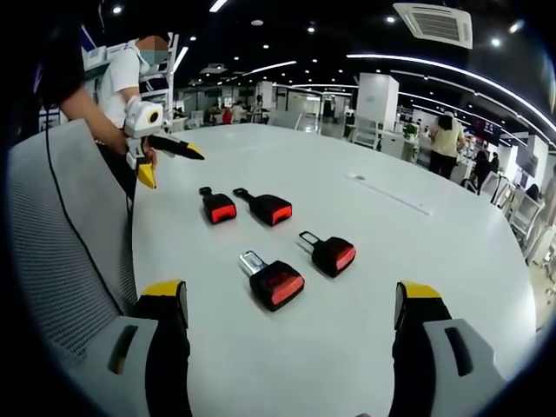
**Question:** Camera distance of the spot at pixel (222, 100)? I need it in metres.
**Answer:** 5.823 m

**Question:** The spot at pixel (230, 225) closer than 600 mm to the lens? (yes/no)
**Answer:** yes

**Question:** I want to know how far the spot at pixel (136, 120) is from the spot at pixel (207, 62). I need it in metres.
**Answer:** 6.525 m

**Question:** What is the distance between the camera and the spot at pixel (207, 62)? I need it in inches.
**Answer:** 168.9 in

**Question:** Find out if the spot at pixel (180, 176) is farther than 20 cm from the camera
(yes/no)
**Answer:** yes

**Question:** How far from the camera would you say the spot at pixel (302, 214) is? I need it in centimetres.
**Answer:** 37.9 cm

